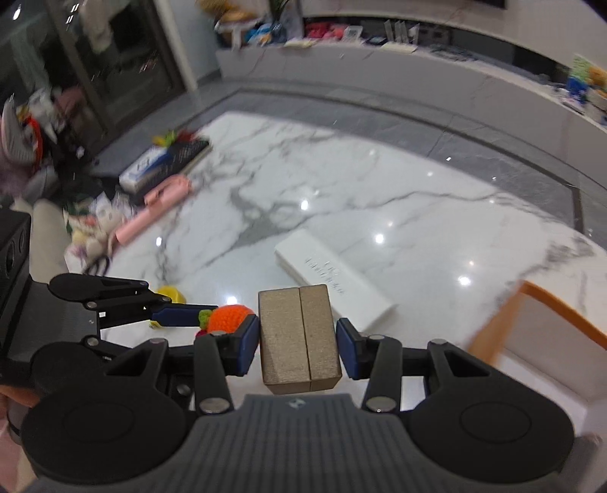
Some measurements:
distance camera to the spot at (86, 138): 174.9 cm
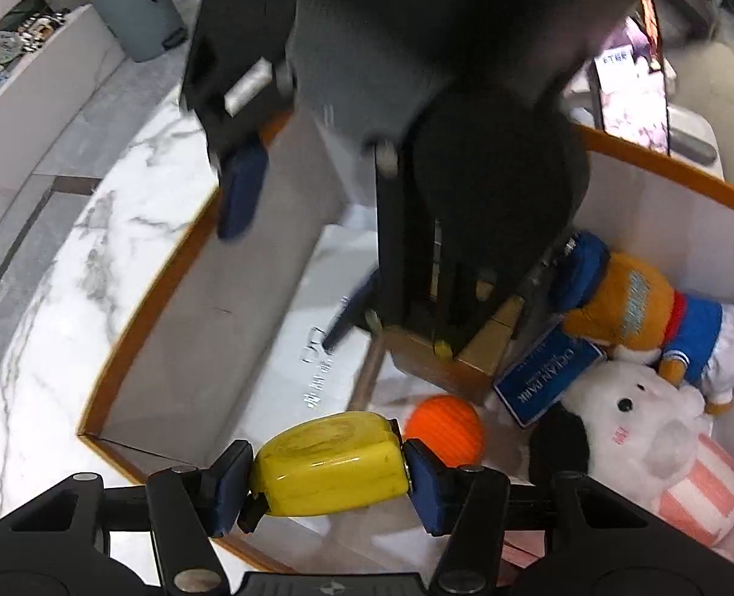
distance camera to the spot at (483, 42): 6.0 cm
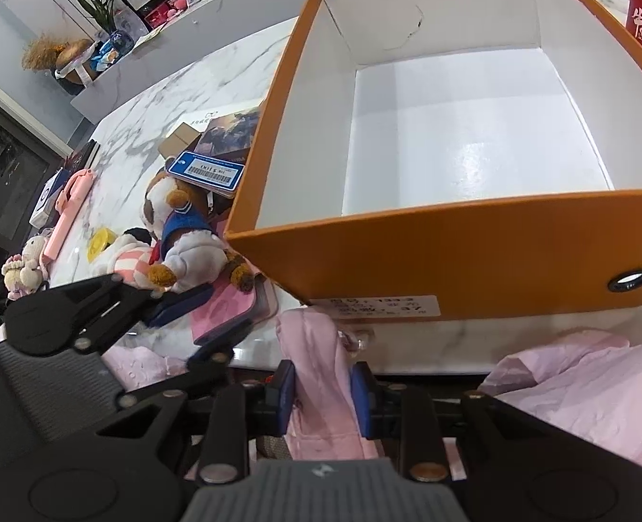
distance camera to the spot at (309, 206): 21.3 cm
